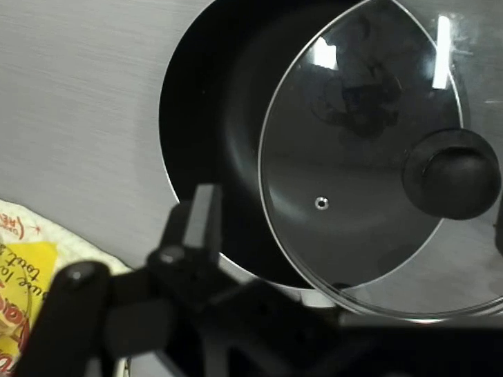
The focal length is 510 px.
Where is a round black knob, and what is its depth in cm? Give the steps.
Location: (450, 168)
Edges: (451, 129), (451, 218)
Size in the image = 218 - 129 = 89 px
Real size ≈ 5.5 cm
Depth = focal length · real size / size in the image = 510 · 5.5 / 89 = 31.5 cm
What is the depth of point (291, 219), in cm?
36.1
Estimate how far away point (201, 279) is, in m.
0.107
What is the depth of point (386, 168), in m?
0.339
